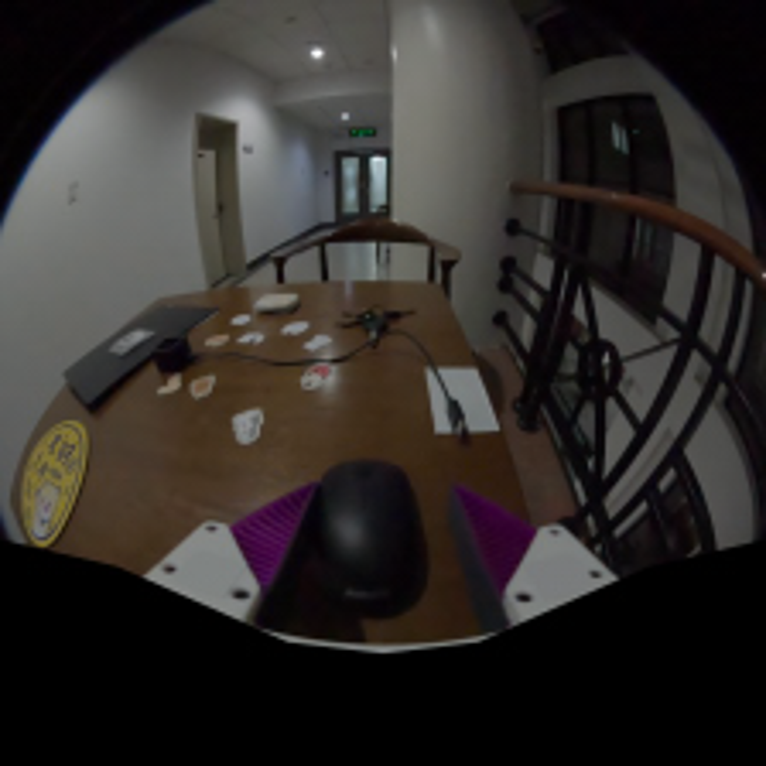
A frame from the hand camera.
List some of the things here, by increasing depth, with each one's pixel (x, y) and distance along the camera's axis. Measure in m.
- small white sticker: [247, 425]; 0.257 m
- black cable: [456, 415]; 0.261 m
- white paper sheet: [466, 388]; 0.308 m
- small black box: [172, 353]; 0.321 m
- small white sticker: [316, 343]; 0.382 m
- wooden chair: [442, 258]; 0.830 m

